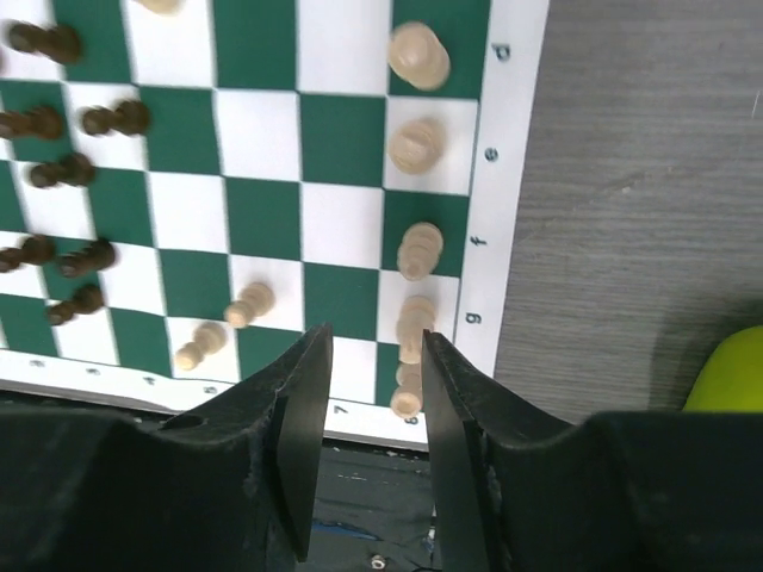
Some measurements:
Measured sideways from the fingers, the position of the board at pixel (260, 178) is 5 centimeters to the left.
The remaining forward travel before the fingers are even with the board at pixel (260, 178) is 9 centimeters.
